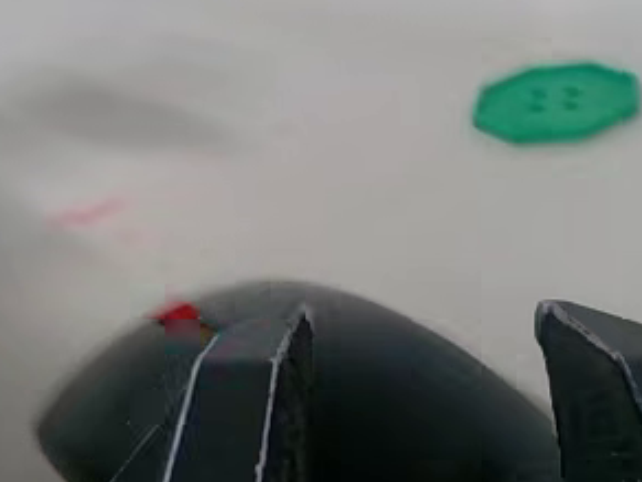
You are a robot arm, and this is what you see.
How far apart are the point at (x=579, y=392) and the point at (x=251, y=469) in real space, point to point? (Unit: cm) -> 4.1 cm
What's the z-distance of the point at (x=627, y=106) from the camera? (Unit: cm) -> 22.4 cm
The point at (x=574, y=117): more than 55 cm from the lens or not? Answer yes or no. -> no
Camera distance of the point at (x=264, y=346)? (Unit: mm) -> 85 mm
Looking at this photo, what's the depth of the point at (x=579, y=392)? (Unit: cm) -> 9.0 cm
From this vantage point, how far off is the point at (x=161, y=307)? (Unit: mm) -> 196 mm
